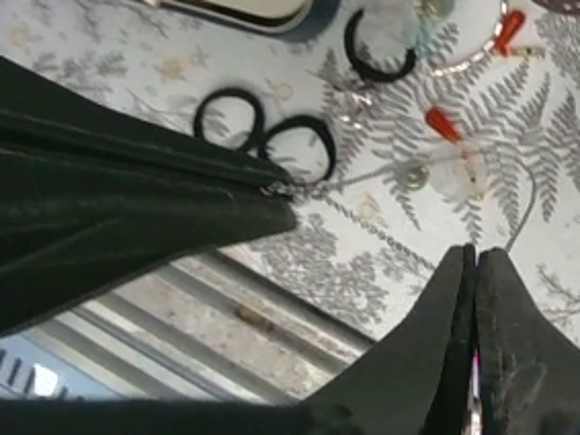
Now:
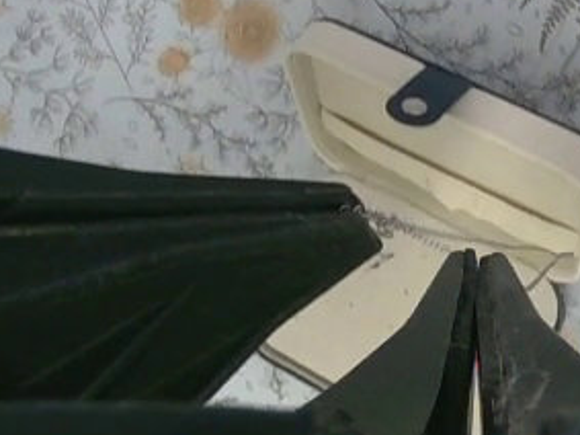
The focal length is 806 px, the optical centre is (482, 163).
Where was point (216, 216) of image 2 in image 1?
moved
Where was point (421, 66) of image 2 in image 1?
out of view
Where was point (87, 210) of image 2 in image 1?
moved
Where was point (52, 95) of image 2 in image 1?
out of view
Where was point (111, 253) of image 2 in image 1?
moved
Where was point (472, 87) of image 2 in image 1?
out of view
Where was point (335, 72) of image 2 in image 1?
out of view
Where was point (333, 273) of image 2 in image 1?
moved
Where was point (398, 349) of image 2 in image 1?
on the gripper
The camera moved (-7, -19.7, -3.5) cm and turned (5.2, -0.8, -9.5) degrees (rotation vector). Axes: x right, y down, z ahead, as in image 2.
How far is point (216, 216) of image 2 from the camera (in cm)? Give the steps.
Match in image 1: it moved, so can't triangulate
Depth ≈ 14.9 cm
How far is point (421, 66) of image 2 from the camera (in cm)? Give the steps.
Match in image 1: out of view, so can't triangulate
Depth ≈ 34.1 cm
